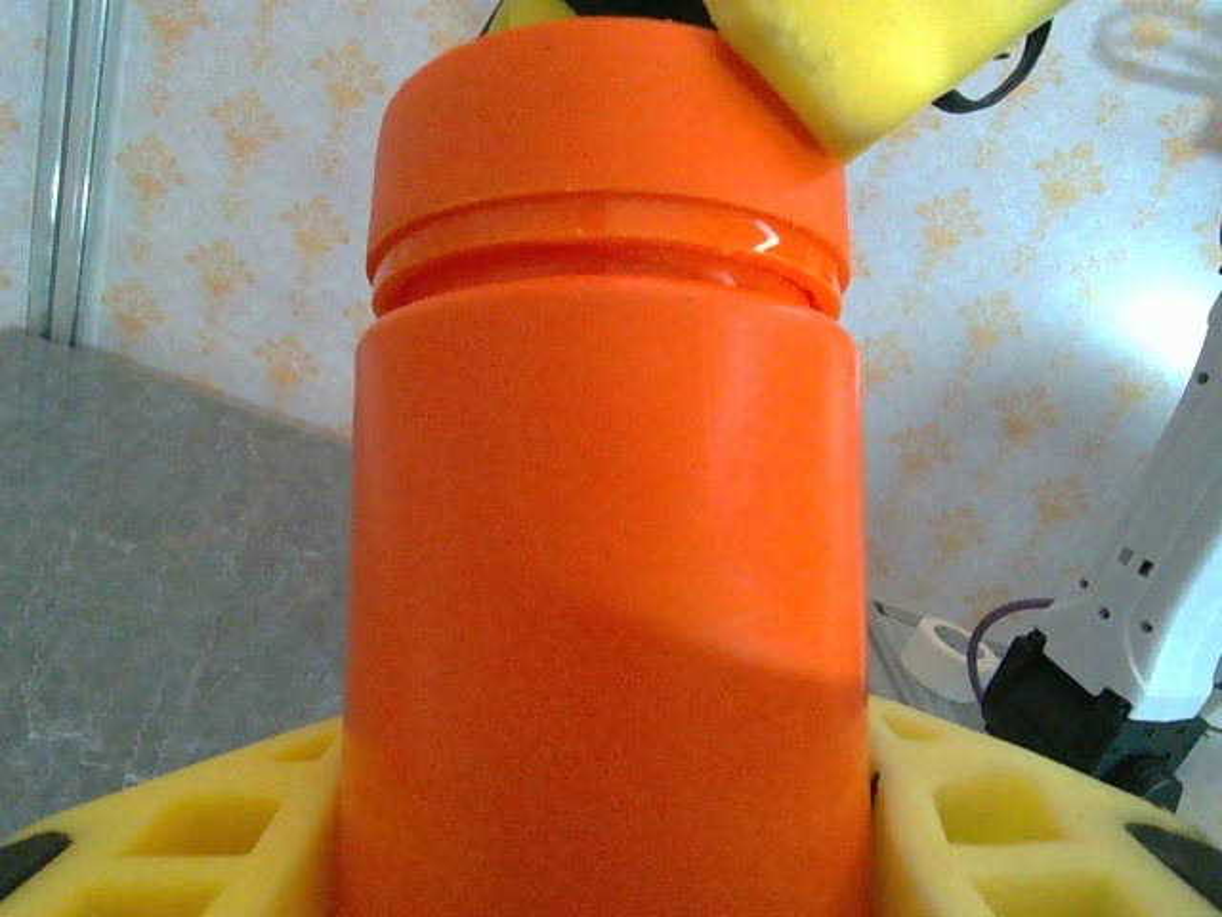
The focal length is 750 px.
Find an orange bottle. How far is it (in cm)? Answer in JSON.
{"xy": [604, 717], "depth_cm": 5.6}
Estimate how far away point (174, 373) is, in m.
0.684
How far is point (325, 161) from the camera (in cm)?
61.5
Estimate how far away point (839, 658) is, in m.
0.065
